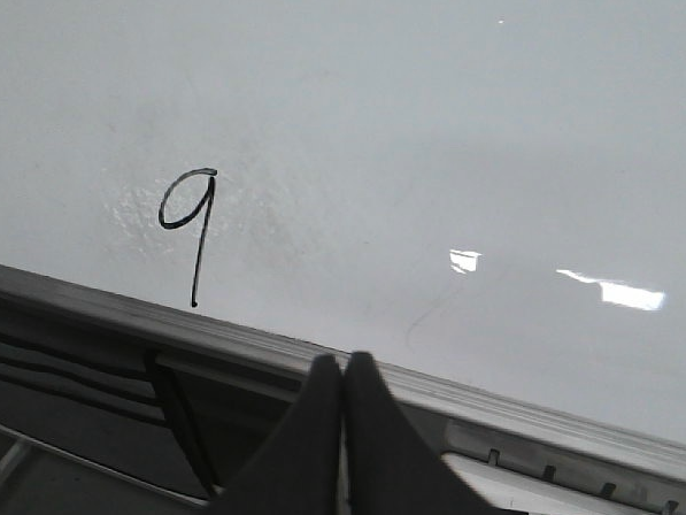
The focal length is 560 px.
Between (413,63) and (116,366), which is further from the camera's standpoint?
(116,366)

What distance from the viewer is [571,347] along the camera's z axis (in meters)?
0.303

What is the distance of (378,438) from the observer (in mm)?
83

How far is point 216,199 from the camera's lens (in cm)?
36.8

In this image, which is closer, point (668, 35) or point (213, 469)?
point (668, 35)

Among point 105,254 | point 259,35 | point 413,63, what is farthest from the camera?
point 105,254

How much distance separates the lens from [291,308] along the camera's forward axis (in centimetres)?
35.5

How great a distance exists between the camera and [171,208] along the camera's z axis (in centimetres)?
38.0

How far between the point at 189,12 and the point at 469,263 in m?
0.239

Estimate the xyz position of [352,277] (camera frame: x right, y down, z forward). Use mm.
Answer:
(6, 12, 341)

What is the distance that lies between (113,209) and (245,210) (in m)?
0.103

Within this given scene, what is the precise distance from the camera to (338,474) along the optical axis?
0.276ft

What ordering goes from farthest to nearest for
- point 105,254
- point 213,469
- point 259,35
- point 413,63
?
point 213,469 → point 105,254 → point 259,35 → point 413,63

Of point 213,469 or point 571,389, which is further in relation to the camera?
point 213,469

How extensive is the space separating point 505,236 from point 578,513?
240 mm

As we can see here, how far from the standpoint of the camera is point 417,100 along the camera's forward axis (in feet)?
1.049

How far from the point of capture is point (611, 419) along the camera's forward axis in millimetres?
299

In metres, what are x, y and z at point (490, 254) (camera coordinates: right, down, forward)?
(0.082, -0.002, 0.313)

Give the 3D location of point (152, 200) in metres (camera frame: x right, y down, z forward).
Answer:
(-0.130, -0.039, 0.384)

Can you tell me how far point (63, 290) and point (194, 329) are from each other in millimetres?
109

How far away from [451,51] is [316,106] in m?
0.085

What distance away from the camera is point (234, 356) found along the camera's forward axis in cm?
36.7

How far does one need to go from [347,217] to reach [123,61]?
19.3cm
